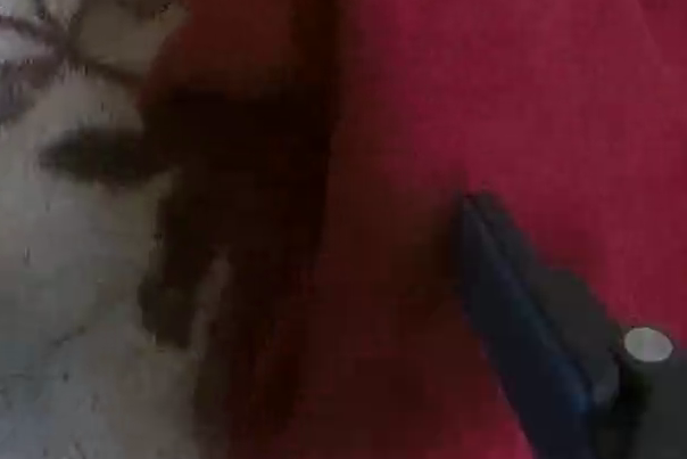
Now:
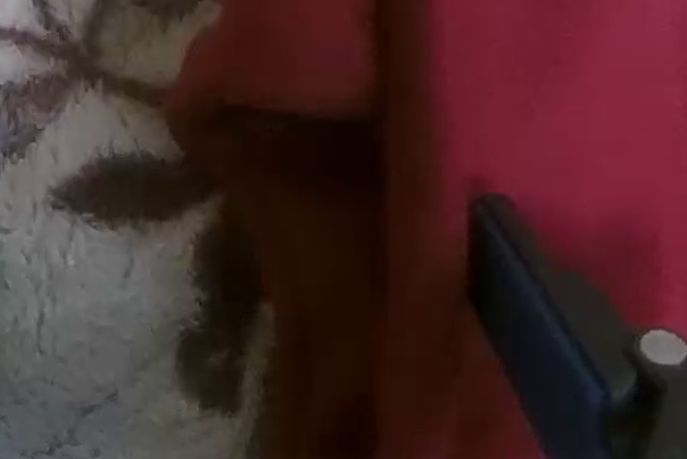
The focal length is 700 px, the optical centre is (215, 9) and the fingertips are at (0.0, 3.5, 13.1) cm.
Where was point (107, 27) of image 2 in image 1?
[91, 20]
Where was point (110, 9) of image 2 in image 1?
[95, 5]
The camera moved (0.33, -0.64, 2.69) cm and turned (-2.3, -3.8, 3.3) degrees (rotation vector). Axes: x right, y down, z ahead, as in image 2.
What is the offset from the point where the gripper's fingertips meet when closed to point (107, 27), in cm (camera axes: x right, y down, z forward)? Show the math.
Same point in image 1: (91, 20)
Lens distortion: small
With the camera's turn undone = (91, 20) rotated by (2.3, 3.8, -3.3) degrees = (138, -2)
Disparity in x = 138 - 107 = 31 px
Pixels from centre = 138 - 215 = -77 px
Depth = (focal length * move right - pixels from centre * move ahead) / disparity = (700 * 0.33 - (-77) * 2.69) / 31 = (231 - (-207.13)) / 31 = 438.13 / 31 = 14.1 cm
Right of the camera = (x - centre x) * depth / focal length = (107 - 215) * 14.1 / 700 = -2.2 cm
Down from the camera = (y - centre y) * depth / focal length = (27 - 9) * 14.1 / 700 = 0.4 cm
Offset = (right, down, depth) - fingertips = (-2.2, 0.4, 14.1) - (0.0, 3.5, 13.1) = (-2.2, -3.1, 1.0) cm
Is that point where the fingertips would close? no
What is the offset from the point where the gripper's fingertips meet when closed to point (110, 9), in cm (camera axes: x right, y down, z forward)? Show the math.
Same point in image 1: (95, 5)
Lens distortion: small
With the camera's turn undone = (95, 5) rotated by (2.3, 3.8, -3.3) degrees = (141, -17)
Disparity in x = 141 - 110 = 31 px
Pixels from centre = 141 - 215 = -74 px
Depth = (focal length * move right - pixels from centre * move ahead) / disparity = (700 * 0.33 - (-74) * 2.69) / 31 = (231 - (-199.06)) / 31 = 430.06 / 31 = 13.9 cm
Right of the camera = (x - centre x) * depth / focal length = (110 - 215) * 13.9 / 700 = -2.1 cm
Down from the camera = (y - centre y) * depth / focal length = (9 - 9) * 13.9 / 700 = 0.0 cm
Offset = (right, down, depth) - fingertips = (-2.1, 0.0, 13.9) - (0.0, 3.5, 13.1) = (-2.1, -3.5, 0.8) cm
Is that point where the fingertips would close? no
